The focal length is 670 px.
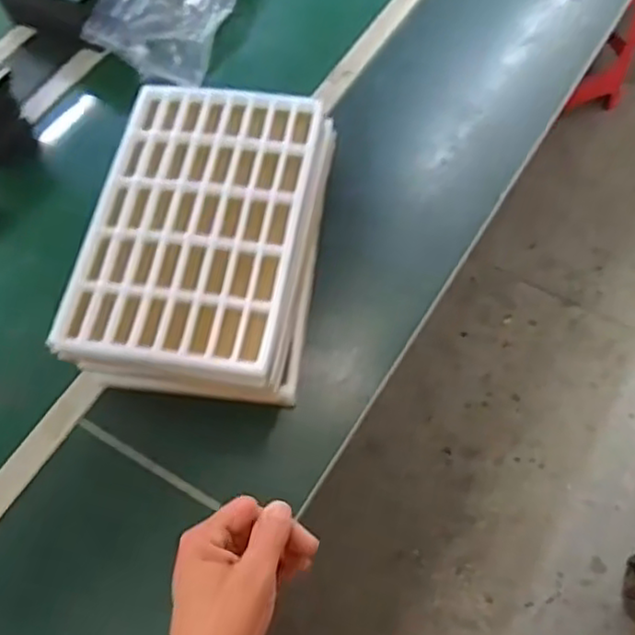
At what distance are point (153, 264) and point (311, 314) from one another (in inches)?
8.36

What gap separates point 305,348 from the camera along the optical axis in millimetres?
850

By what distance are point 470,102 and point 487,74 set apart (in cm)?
6.7

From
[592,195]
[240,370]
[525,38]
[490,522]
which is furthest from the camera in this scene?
[592,195]

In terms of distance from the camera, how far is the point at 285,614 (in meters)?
1.259

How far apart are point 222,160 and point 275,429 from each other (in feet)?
1.160

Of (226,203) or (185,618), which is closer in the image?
(185,618)

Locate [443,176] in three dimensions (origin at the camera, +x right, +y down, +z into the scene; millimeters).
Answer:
(181, -199, 1027)

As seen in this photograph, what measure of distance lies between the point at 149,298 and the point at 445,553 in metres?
0.961

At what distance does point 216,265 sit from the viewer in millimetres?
799

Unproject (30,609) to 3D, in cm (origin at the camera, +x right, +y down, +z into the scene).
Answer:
(-31.9, 32.6, 68.9)

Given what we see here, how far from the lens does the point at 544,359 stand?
5.323 ft

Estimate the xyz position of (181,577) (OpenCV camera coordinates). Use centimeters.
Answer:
(-8.9, 17.2, 41.4)

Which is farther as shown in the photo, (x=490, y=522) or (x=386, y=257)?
(x=490, y=522)

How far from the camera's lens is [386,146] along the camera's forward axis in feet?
3.483

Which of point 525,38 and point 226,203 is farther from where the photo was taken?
point 525,38

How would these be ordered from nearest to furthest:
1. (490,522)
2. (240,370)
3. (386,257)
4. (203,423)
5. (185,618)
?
1. (185,618)
2. (240,370)
3. (203,423)
4. (386,257)
5. (490,522)

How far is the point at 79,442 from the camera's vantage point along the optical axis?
2.539 ft

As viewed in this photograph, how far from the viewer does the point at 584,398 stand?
155.1 cm

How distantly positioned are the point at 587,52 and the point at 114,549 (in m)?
1.026

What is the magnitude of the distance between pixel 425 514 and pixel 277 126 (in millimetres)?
929

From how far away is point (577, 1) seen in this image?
120.2 centimetres

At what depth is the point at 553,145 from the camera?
6.333 ft
